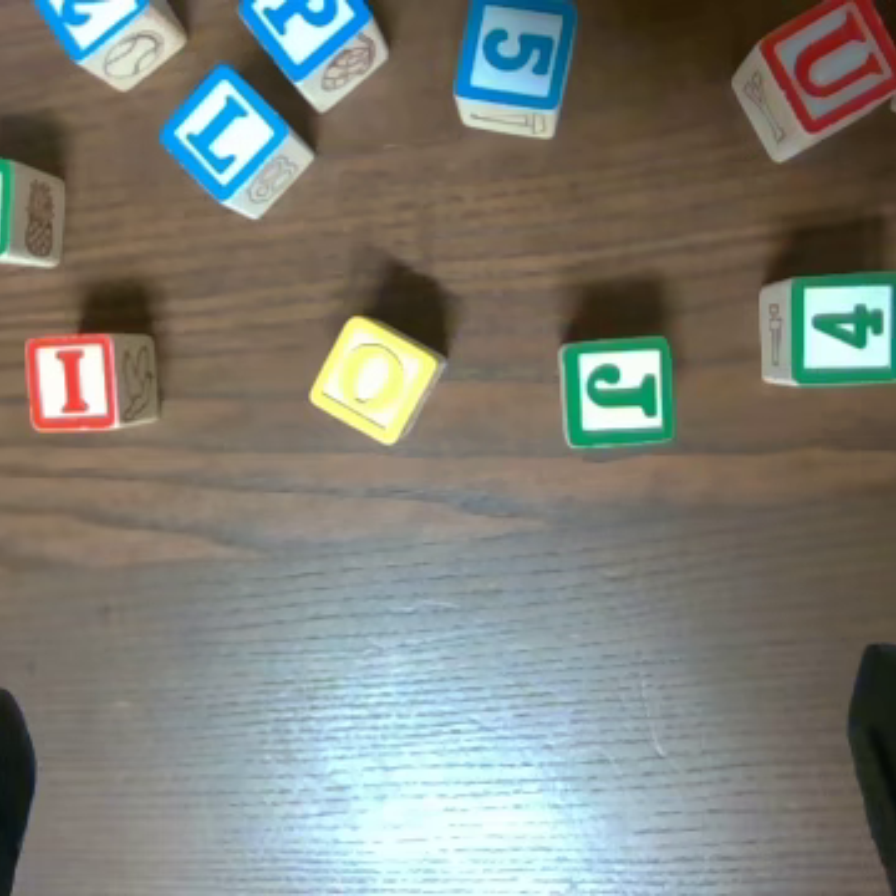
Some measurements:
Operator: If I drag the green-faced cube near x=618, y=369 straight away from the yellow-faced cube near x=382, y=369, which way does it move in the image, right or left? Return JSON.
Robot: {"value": "right"}
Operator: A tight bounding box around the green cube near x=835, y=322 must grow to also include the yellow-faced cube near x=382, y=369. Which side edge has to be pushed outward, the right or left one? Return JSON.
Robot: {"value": "left"}
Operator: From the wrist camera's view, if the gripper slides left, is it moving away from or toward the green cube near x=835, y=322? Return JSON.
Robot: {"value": "away from"}
